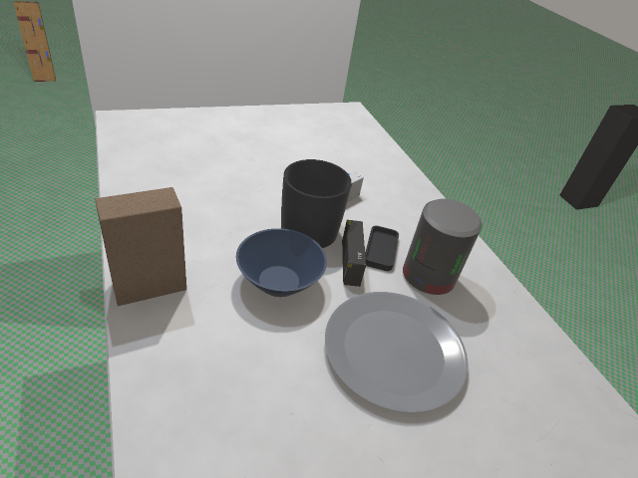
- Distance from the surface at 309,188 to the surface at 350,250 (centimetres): 13.4
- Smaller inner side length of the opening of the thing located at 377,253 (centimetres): 3.7
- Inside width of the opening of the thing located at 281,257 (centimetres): 10.6
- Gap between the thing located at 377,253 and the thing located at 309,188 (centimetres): 4.4
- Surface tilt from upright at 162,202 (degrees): 90
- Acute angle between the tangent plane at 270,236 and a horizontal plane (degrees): 60
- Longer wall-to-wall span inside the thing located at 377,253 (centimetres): 7.7
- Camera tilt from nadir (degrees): 50
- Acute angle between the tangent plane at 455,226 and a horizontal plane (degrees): 2
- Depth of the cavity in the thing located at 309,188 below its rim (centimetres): 8.7
